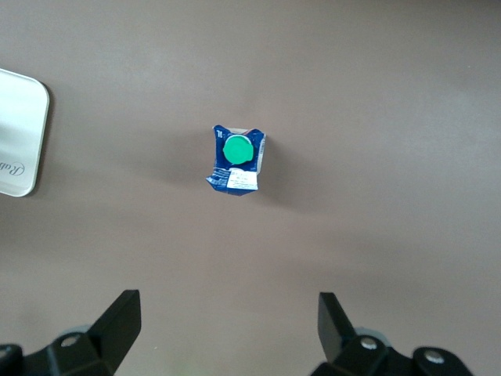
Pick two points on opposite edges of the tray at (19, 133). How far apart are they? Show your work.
Actual size ≈ 21.7 cm
Edge pixels: (25, 75), (25, 195)
Size in the image = 195 − 75 = 120 px
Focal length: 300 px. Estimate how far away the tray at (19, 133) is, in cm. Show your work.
Depth = focal length × actual size / size in the image = 300 × 21.7 / 120 = 54.2 cm
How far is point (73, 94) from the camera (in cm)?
54.0
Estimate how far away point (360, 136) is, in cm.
53.1
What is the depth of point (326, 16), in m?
0.500
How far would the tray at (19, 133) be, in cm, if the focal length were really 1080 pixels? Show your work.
Depth = focal length × actual size / size in the image = 1080 × 21.7 / 120 = 195.3 cm
